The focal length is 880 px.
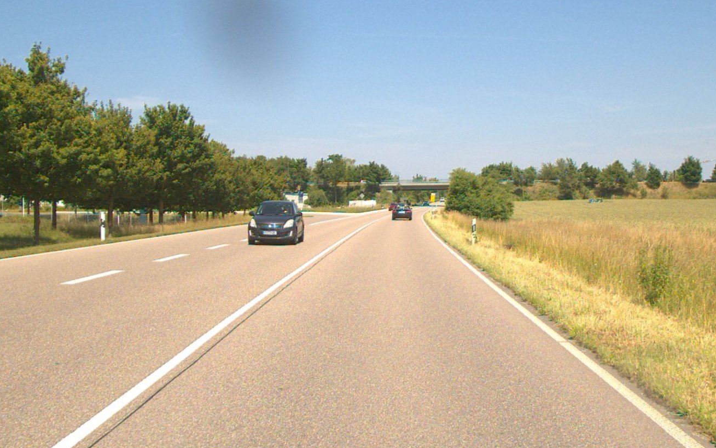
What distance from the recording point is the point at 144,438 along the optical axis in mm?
5831

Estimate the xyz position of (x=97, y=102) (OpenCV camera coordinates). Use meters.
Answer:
(-11.65, -5.17, 40.11)

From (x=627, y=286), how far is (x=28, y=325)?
34.0 feet

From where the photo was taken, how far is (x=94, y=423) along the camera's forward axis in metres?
6.25

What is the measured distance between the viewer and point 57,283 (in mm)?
16370

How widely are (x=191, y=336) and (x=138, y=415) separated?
11.9 feet

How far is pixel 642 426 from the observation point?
238 inches

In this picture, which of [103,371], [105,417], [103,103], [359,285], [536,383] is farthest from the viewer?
[103,103]

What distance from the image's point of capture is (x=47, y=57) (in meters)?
39.1

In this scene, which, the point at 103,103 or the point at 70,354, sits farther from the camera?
the point at 103,103

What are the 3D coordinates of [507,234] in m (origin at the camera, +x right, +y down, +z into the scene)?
(5.90, 0.37, 34.65)

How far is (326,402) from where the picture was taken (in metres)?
6.84

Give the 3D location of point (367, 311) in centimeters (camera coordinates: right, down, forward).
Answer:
(14, 116, 1244)

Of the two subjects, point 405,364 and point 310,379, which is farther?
point 405,364

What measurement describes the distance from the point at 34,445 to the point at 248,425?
1.37 metres

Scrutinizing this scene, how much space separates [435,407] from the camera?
6.69 meters

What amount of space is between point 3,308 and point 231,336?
14.5ft

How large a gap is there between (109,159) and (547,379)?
113 feet

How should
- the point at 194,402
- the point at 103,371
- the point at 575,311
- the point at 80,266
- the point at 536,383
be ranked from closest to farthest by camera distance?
the point at 194,402 → the point at 536,383 → the point at 103,371 → the point at 575,311 → the point at 80,266

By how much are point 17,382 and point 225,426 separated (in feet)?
7.92

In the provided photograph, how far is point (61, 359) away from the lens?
8666mm

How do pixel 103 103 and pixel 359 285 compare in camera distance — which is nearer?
pixel 359 285

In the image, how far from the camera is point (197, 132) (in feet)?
192
